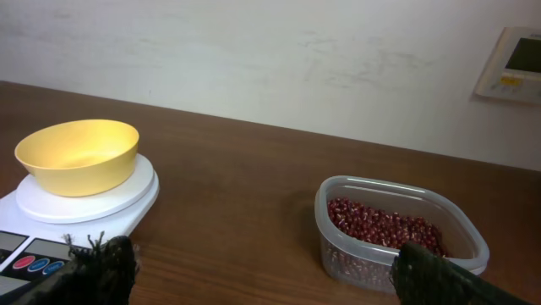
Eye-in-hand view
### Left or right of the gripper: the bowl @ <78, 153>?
From what I can see, left.

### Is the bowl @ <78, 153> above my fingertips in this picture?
Yes.

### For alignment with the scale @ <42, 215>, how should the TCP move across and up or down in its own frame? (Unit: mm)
Move 231mm left and 103mm down.

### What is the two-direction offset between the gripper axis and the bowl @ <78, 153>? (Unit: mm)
The gripper should go 251mm left and 79mm down.

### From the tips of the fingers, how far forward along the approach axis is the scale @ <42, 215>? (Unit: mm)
About 152mm, forward only.

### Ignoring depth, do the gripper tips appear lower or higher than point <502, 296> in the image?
The gripper tips are higher in the image.

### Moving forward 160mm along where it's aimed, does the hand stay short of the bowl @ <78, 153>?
Yes.

